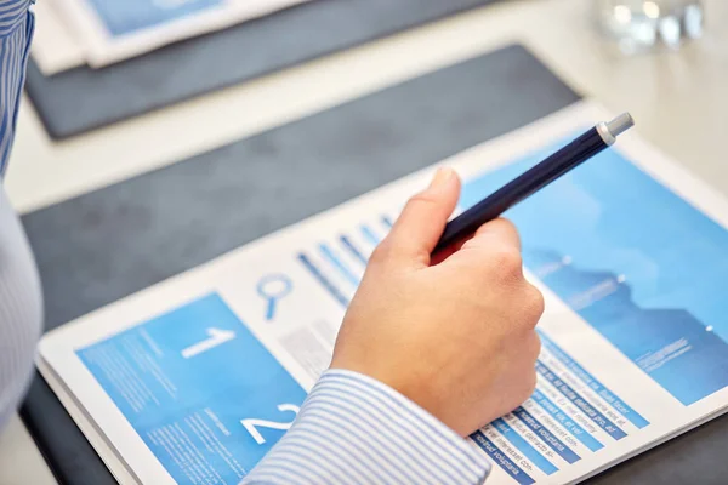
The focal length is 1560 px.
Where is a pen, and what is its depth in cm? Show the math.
Position in the image: (535, 178)
Edges: (433, 251), (630, 115)
Size in the image = sqrt((630 - 433)^2 + (251 - 115)^2) = 239 px
Real size ≈ 8.5 cm
Distance = focal length * real size / size in the image = 1560 * 8.5 / 239 = 55.5 cm
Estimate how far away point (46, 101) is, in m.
0.707
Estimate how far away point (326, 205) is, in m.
0.647
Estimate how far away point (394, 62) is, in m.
0.727
